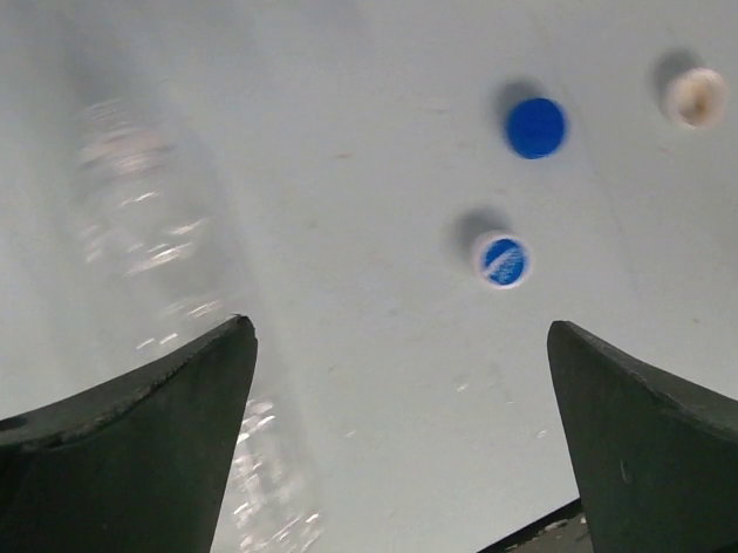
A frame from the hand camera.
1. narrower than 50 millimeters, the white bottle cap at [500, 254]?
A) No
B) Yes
B
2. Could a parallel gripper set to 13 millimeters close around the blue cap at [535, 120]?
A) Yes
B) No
B
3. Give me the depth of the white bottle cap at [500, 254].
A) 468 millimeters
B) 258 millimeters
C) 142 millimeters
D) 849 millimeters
B
